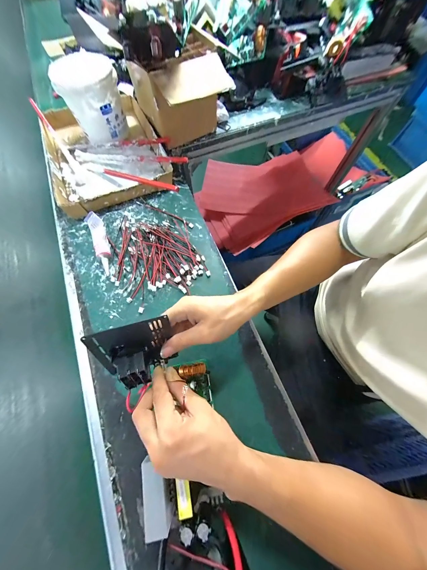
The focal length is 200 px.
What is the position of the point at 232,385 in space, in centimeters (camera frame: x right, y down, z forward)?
(2.9, 15.7, 31.7)

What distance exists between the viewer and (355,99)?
542 millimetres

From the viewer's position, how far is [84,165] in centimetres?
47.2

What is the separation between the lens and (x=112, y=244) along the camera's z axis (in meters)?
0.400

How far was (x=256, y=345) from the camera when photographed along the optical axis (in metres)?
0.336

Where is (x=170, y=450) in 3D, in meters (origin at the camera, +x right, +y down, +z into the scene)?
(-0.040, 0.156, 0.191)

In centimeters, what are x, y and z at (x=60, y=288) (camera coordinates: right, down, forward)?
(-29.2, 0.7, 38.6)

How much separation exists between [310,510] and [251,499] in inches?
2.60

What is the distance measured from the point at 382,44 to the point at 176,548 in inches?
39.04

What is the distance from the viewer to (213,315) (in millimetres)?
245

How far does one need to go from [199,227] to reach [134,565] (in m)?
0.493

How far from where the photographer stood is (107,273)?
0.377m

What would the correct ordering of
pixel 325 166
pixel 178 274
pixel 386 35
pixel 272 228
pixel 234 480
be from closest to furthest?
pixel 234 480 < pixel 178 274 < pixel 386 35 < pixel 272 228 < pixel 325 166

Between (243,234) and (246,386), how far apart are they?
2.444 feet

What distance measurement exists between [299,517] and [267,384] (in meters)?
0.136

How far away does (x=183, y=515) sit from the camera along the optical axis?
222 millimetres

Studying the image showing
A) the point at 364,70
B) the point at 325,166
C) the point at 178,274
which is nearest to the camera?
the point at 178,274

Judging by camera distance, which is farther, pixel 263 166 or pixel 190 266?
pixel 263 166

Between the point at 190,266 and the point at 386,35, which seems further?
the point at 386,35

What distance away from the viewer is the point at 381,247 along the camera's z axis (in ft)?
0.898

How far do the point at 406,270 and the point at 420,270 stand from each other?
1.4 cm

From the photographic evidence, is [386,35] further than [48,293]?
Yes

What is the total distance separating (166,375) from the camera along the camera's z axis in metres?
0.251
